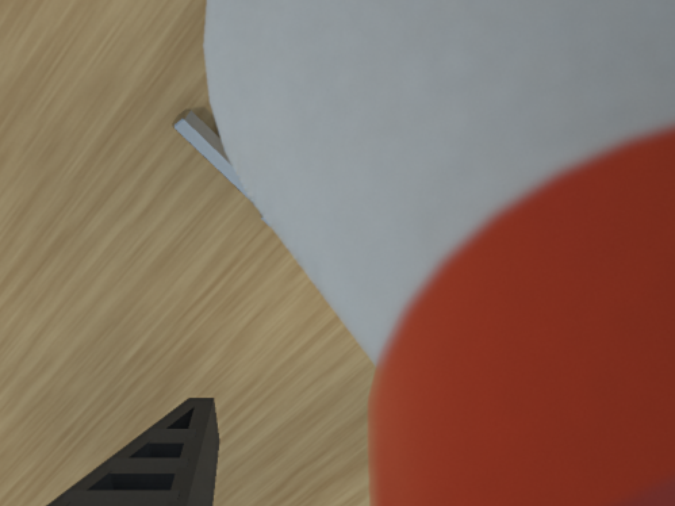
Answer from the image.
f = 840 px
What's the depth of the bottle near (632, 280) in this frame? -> 0.023 meters
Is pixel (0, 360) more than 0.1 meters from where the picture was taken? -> yes
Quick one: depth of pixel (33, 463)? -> 0.264 meters
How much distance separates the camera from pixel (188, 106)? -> 0.191 meters
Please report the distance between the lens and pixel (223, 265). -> 0.218 meters
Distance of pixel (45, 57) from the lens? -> 0.184 meters
